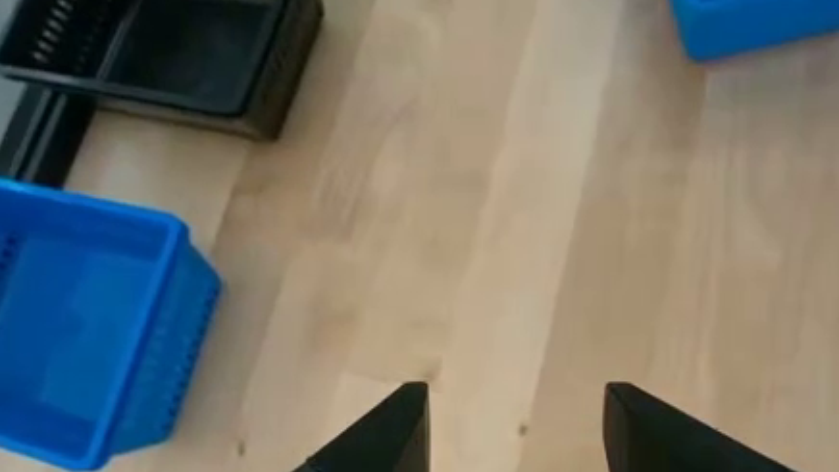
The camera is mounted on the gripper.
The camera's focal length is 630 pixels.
Input: Which side should I shove the black basket located at (170, 31) from, left or right, so it slides out of the frame across the more distant side edge?
Output: left
Input: The blue basket located at (27, 330) sits toward which compass direction, east or west, if this photo was taken with the camera level and looking north?
Output: west
Input: If a hook dragged the blue basket located at (27, 330) horizontally until it lined up with the picture's centre, would it move left or right?
Output: right
